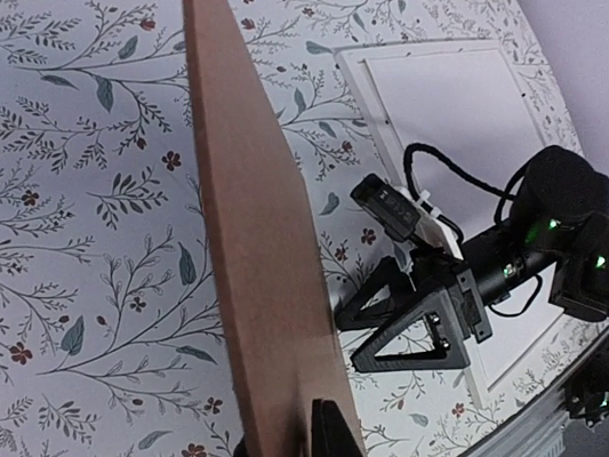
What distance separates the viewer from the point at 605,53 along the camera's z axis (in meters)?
0.548

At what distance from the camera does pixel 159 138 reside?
12.46 inches

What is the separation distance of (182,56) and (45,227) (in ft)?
0.663

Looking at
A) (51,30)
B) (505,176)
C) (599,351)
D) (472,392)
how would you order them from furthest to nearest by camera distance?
(599,351) → (505,176) → (472,392) → (51,30)

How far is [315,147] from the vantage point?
0.374 m

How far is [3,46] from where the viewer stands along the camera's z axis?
10.54 inches

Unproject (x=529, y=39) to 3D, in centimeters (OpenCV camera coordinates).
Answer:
(44.2, -36.5, 61.2)

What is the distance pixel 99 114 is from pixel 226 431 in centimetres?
29.3

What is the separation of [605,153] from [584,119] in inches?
3.21

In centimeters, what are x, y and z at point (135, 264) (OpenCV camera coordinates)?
(-13.5, 2.9, 29.2)

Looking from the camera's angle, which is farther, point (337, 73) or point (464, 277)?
point (337, 73)

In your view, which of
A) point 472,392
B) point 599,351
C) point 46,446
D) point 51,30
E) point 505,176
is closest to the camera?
point 46,446

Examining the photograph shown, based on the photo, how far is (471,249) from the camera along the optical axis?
290mm

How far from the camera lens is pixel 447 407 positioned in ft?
1.251

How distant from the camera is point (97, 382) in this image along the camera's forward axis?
0.859ft

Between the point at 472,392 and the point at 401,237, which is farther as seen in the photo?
the point at 472,392

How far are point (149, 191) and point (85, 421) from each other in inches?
7.81

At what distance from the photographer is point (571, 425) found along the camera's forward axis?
46.8cm

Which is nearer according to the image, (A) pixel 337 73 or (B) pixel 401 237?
(B) pixel 401 237

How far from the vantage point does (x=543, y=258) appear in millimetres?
276

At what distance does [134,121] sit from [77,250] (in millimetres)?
122

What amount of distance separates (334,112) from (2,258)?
341 mm

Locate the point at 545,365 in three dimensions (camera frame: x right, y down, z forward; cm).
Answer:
(34.2, 19.5, 45.9)
